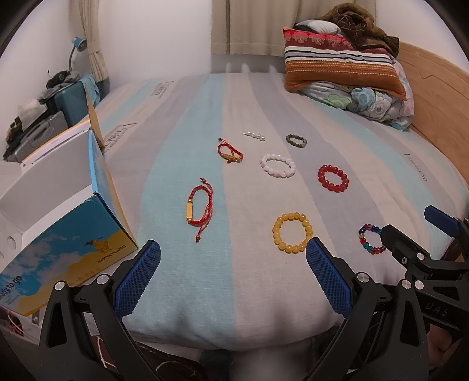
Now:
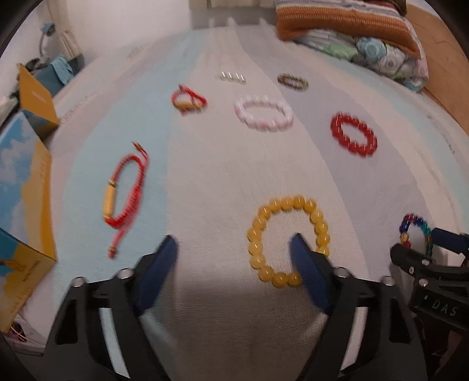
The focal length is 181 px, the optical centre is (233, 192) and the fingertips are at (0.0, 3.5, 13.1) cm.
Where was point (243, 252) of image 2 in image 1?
[270, 237]
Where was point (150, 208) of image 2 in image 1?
[217, 216]
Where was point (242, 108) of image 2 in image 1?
[265, 163]
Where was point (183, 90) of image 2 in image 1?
[224, 144]
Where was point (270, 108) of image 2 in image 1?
[281, 162]
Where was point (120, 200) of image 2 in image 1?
[196, 210]
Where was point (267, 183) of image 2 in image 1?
[280, 206]
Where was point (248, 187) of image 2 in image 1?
[271, 208]
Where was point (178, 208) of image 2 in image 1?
[235, 217]
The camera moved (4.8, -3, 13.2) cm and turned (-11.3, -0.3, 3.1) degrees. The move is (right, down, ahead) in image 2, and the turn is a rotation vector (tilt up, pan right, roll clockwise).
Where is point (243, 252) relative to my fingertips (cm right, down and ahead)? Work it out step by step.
In image 1: (270, 237)
Lens distortion: small
With the camera's turn undone = (270, 237) rotated by (11.3, 0.3, -3.1) degrees = (271, 198)
Disparity in y = 198 - 252 = -54 px
Pixels from centre = 198 - 192 = 6 px
Depth = (focal length * move down - pixels from centre * move ahead) / disparity = (181 * (-3) - 6 * 13.2) / (-54) = (-543 - 79.2) / (-54) = -622.2 / (-54) = 11.5 cm
Right of the camera ~ 0.6 cm
Down from the camera ~ 4.0 cm
From the fingertips = (right, down, depth) - fingertips = (0.6, 4.0, 11.5) - (0.0, 3.5, 13.1) = (0.6, 0.5, -1.6) cm
Between the fingers? yes
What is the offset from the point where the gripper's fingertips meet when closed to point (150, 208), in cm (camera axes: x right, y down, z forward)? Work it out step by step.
In image 1: (217, 216)
Lens distortion: too large to triangulate
Estimated depth ~ 13.7 cm
Right of the camera ~ -6.8 cm
Down from the camera ~ 1.3 cm
From the fingertips = (right, down, depth) - fingertips = (-6.8, 1.3, 13.7) - (0.0, 3.5, 13.1) = (-6.8, -2.2, 0.6) cm
Between the fingers? no
